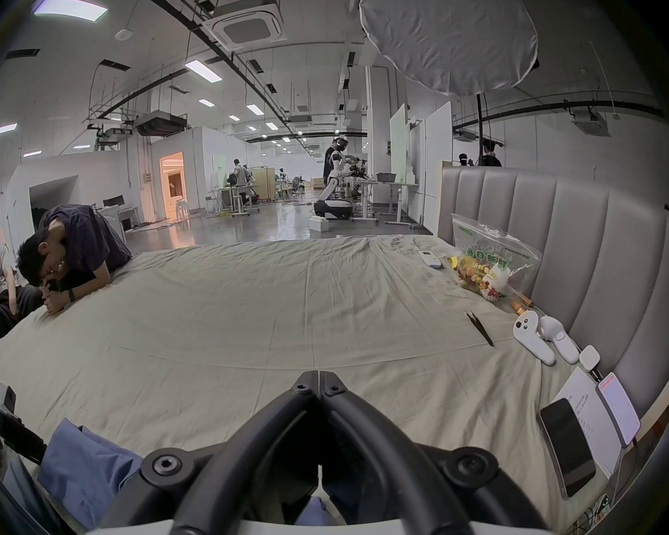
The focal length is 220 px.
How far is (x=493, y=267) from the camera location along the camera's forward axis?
0.438 m

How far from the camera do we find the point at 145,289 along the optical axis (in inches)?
21.58

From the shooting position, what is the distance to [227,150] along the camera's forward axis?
251.19 inches

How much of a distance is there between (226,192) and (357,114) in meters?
4.835

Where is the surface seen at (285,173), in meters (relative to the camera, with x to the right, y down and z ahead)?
(-1.538, -3.005, 6.551)

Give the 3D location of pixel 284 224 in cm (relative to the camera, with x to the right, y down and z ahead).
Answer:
(-93.7, -82.4, 404.0)

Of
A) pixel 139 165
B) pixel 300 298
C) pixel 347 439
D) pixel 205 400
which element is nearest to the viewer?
pixel 347 439

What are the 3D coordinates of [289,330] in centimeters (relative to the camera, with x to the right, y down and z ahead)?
(-8.5, 12.0, 40.6)

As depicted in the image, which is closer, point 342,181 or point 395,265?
point 395,265

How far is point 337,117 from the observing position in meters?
6.322

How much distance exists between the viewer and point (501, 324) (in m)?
0.393

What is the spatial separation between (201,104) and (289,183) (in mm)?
4296

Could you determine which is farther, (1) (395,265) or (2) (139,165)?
(2) (139,165)

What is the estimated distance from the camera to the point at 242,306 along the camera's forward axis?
480mm

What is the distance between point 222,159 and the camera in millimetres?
6285

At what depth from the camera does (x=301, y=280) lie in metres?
0.614

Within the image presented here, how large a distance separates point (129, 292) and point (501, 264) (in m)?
1.079

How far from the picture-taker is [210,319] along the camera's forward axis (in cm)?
42.8

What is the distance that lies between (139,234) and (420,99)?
877.7 cm

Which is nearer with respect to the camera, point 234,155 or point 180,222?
point 180,222

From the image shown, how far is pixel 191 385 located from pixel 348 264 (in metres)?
0.565

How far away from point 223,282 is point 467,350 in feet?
2.096

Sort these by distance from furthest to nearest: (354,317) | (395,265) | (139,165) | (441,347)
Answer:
(139,165)
(395,265)
(354,317)
(441,347)
